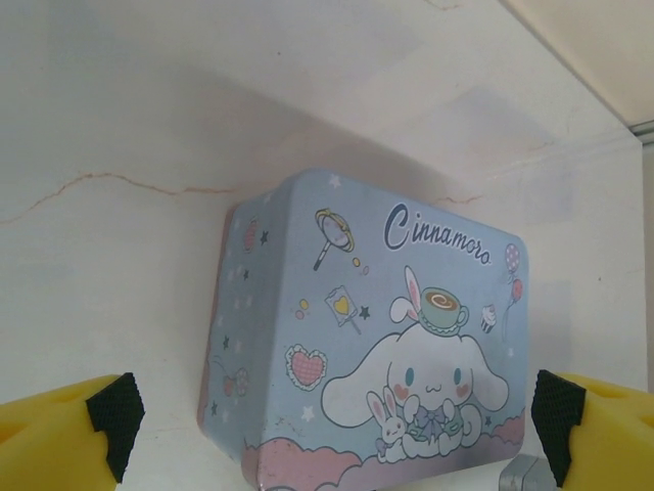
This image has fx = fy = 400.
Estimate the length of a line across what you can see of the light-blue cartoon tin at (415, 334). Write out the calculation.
Physical span ≈ 18.3 cm
Edges: (210, 326), (528, 339)
Apparent span = sqrt((528 - 210)^2 + (339 - 326)^2) = 318 px
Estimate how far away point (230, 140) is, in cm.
22.2
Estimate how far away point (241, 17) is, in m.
0.233
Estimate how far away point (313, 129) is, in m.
0.256
